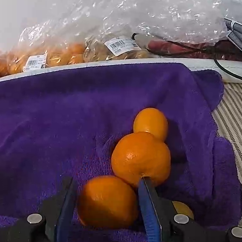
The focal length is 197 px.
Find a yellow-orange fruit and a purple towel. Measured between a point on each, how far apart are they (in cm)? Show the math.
Yellow-orange fruit: at (151, 122), depth: about 16.2 cm
Purple towel: at (56, 113), depth: about 23.8 cm
Gap across the image: about 10.2 cm
Depth gap = 23.8 - 16.2 = 7.6 cm
Total distance = sqrt(gap across the image^2 + depth gap^2) = sqrt(10.2^2 + 7.6^2) = 12.7 cm
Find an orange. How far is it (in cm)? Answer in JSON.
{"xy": [108, 202], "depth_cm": 10.8}
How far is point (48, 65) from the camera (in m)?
0.311
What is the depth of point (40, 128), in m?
0.222
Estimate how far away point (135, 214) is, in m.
0.112
